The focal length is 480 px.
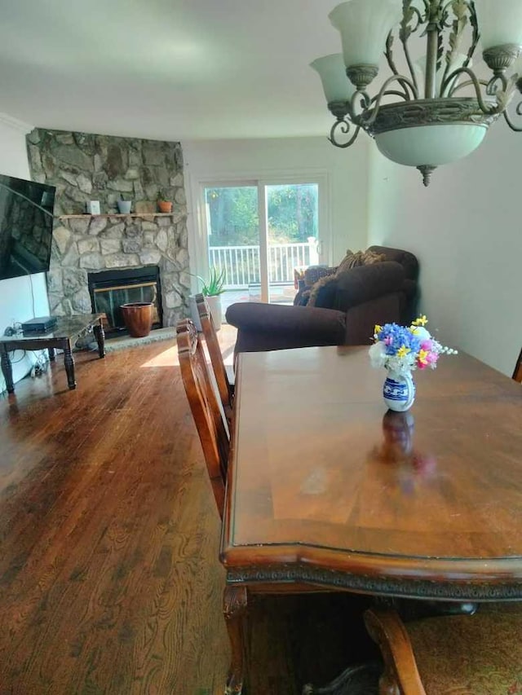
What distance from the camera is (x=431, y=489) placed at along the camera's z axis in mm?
1026

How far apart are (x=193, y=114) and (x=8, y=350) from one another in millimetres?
2757

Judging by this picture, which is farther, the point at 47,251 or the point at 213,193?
the point at 213,193

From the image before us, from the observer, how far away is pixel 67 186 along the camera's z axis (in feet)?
17.5

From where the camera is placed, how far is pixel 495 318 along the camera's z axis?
2.81 meters

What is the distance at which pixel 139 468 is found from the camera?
8.93 feet

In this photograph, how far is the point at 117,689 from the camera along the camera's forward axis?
1411mm

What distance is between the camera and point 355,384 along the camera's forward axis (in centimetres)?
172

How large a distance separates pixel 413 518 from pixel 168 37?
2.87 metres

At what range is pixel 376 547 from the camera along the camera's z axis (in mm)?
845

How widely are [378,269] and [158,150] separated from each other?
11.9ft

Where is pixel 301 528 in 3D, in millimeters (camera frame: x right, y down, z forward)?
(76, 341, 903)

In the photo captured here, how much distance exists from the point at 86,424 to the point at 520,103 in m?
3.10

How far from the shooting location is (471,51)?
1.47m

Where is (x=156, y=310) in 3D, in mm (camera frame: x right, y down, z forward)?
(-1381, -483, 6309)

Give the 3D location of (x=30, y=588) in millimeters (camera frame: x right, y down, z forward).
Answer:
(-876, 918, 1820)

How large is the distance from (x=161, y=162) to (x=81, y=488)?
465cm

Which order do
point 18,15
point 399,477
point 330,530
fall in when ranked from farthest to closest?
point 18,15 > point 399,477 > point 330,530

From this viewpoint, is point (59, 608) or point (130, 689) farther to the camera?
point (59, 608)

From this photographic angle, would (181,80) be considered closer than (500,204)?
No

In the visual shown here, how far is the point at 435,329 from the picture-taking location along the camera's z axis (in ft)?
12.6

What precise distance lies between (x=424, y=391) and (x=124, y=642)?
130 centimetres

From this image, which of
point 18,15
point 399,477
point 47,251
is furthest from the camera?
point 47,251
